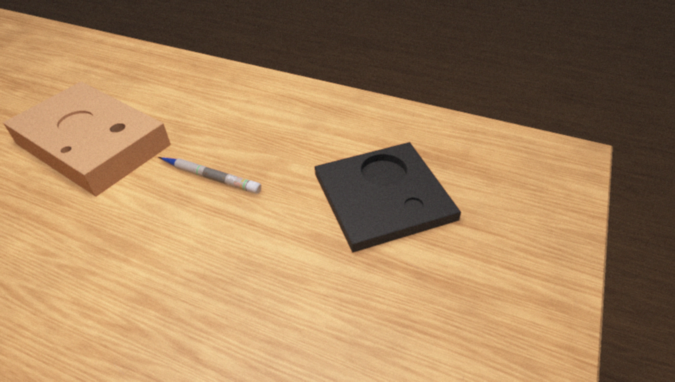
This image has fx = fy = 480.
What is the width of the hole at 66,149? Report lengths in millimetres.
Around 10 millimeters.

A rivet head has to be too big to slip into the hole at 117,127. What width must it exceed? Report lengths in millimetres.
Around 15 millimeters.

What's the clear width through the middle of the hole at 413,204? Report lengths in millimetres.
Around 17 millimeters.

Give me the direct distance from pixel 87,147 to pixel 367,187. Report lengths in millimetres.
Around 269 millimeters.

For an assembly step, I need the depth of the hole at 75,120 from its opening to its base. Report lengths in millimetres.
Around 3 millimeters.

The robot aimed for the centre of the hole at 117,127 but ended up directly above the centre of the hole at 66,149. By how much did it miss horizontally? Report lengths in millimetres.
Around 51 millimeters.

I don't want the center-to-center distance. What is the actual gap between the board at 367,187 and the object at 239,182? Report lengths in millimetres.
Around 53 millimeters.

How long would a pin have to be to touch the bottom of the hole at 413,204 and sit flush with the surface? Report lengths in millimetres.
Around 3 millimeters.

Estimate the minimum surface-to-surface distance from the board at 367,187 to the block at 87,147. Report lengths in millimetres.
Around 160 millimeters.

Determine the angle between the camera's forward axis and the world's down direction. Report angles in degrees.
Around 45°.

